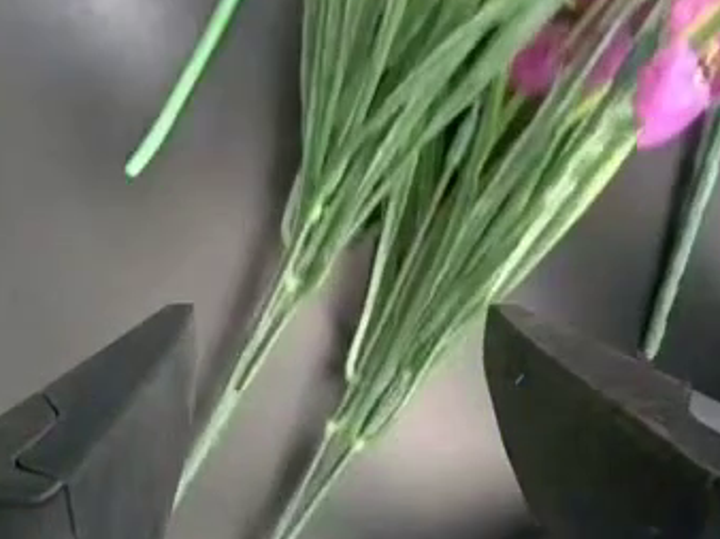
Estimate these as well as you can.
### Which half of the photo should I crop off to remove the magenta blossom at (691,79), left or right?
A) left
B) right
B)

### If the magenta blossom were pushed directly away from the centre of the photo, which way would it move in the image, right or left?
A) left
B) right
B)

